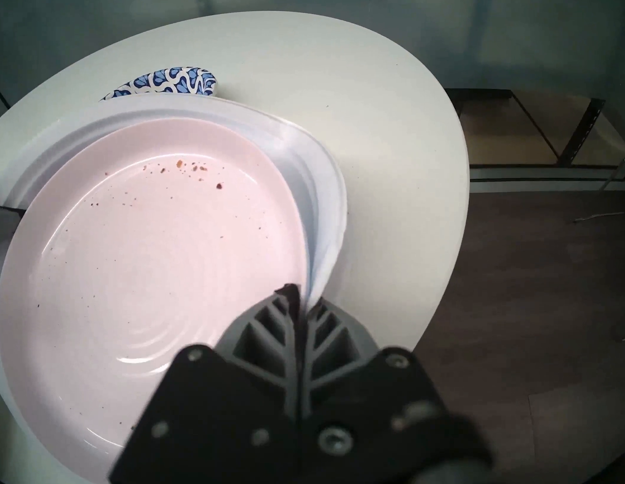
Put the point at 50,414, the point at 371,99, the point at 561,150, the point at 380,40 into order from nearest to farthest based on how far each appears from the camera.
the point at 50,414
the point at 371,99
the point at 380,40
the point at 561,150

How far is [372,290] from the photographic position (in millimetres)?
210

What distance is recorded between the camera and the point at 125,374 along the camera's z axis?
12.7 centimetres

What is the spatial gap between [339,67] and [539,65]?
810 millimetres

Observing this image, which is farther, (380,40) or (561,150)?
(561,150)

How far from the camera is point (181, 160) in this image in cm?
16.3

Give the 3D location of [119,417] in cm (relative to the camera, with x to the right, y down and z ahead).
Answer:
(-8.9, 8.4, 11.9)

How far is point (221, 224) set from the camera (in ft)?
0.488

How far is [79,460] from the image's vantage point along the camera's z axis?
0.102 meters

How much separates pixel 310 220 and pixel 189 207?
0.232 ft

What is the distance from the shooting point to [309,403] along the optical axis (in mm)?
67

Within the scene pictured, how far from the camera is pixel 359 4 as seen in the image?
645 mm

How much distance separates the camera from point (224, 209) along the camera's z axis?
0.151 meters

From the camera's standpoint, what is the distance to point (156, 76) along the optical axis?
34.7 cm

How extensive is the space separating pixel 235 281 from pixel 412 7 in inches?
33.79

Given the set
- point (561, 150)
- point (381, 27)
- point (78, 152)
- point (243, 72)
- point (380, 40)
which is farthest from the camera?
point (561, 150)

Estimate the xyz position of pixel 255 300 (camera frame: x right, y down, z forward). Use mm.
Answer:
(-26, 27, 132)

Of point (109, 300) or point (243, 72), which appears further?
point (243, 72)

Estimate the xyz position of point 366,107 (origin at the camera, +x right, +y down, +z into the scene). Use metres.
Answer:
(0.066, -0.159, 0.328)

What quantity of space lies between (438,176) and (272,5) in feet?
2.324

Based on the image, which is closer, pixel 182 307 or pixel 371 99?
pixel 182 307

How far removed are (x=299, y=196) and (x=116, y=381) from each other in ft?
0.422

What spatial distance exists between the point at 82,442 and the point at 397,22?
37.41 inches
